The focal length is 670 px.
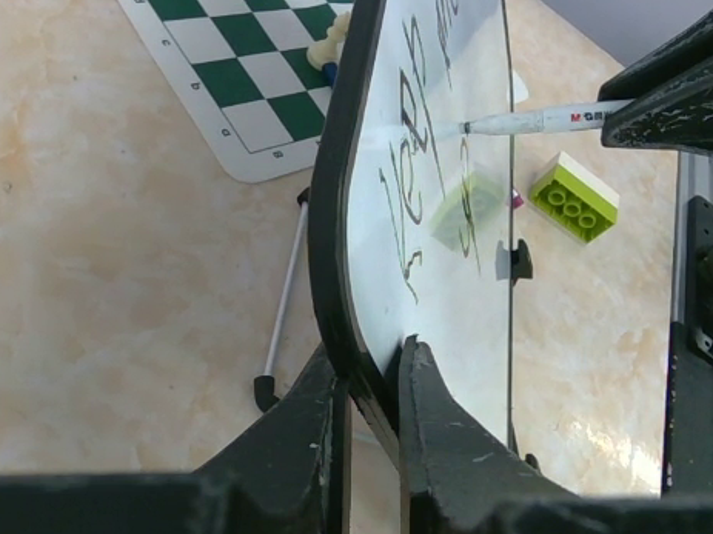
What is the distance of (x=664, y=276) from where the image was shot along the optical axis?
578 millimetres

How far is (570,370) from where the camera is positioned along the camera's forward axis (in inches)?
18.21

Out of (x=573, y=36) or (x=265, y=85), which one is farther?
(x=573, y=36)

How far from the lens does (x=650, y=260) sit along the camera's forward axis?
1.898 feet

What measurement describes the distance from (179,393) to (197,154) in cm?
14.9

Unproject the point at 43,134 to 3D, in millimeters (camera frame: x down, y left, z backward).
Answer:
(-71, 167, -358)

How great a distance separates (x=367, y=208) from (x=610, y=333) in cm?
43.2

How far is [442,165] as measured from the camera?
204 mm

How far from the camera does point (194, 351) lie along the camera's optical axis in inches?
13.33

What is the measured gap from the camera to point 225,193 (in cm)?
39.6

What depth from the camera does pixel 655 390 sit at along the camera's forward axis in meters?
0.496

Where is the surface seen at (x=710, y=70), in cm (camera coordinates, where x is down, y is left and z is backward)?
(-6.6, -11.8, -21.9)

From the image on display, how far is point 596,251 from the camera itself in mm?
547

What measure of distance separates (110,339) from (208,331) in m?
0.049

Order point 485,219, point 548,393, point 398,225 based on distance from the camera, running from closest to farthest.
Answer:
point 398,225 < point 485,219 < point 548,393

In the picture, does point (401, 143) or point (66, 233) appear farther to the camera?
point (66, 233)

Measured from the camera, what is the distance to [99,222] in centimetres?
34.8

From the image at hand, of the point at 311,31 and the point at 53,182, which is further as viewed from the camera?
the point at 311,31

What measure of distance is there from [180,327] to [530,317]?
24.8 centimetres

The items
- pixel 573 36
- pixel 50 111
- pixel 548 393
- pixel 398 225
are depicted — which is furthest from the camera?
pixel 573 36

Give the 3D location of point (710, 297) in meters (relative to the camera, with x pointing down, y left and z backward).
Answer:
(0.027, -0.312, -0.576)

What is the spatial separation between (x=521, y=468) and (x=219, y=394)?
0.892 feet

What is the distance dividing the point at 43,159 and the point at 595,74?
22.31 inches
